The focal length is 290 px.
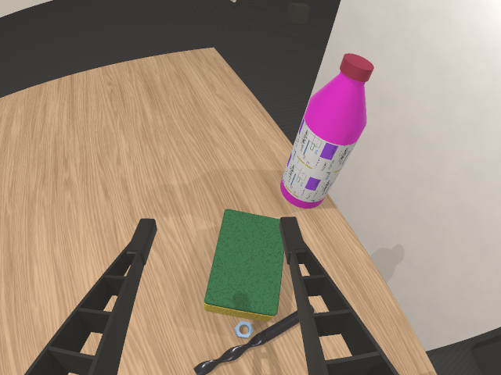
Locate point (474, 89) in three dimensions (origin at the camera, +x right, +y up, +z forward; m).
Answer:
(0.435, 0.188, 0.420)

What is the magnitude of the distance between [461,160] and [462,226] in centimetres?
14.8

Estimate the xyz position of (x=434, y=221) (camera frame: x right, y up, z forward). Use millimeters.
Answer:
(444, -81, 594)

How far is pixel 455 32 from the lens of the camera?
0.408m

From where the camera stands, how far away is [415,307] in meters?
0.694

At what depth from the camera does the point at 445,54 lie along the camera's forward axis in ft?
1.477

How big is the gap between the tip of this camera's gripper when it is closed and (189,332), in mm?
161

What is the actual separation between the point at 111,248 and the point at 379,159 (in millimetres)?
673

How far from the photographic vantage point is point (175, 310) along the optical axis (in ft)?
0.873

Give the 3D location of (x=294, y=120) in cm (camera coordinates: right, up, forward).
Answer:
(25.1, 38.8, 161.3)

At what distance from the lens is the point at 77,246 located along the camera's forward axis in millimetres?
286

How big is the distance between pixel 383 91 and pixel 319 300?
1.827ft

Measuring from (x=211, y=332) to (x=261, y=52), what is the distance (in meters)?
2.194

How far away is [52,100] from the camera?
1.411 ft

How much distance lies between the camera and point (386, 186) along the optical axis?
0.718 meters

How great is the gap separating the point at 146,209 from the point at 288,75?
1.834 meters

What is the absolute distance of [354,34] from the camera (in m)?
0.648

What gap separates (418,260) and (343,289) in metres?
0.500

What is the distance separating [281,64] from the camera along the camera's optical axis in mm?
2020
